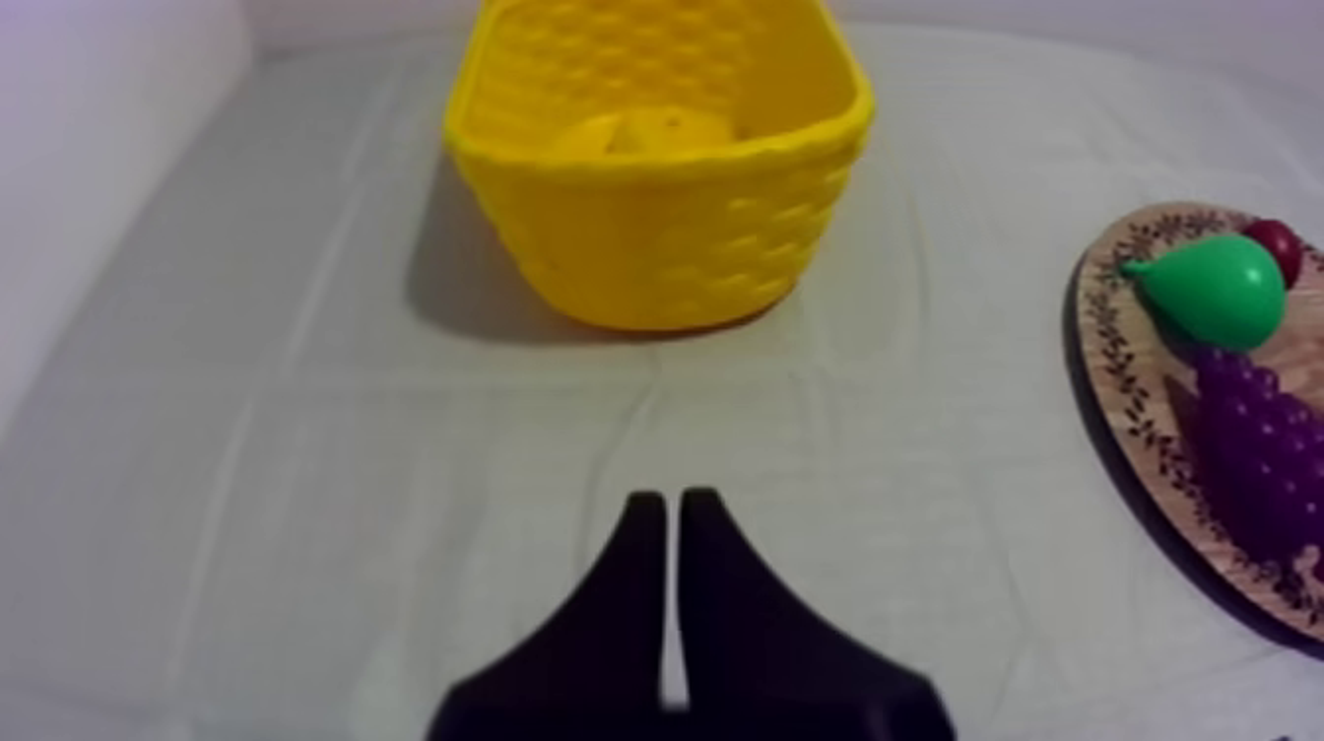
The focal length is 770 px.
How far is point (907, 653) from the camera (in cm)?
26.7
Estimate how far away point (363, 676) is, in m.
0.268
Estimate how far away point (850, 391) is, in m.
0.355
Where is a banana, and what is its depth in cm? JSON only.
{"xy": [643, 133], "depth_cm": 47.9}
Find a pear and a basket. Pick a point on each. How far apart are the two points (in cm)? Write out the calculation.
Pear: pixel (1222, 288), depth ≈ 32.7 cm
Basket: pixel (670, 247), depth ≈ 31.9 cm
Gap in the image plane ≈ 29.8 cm
Depth gap = 32.7 − 31.9 = 0.8 cm
Total distance = √(gap in the image plane² + depth gap²) = √(29.8² + 0.8²) = 29.8 cm
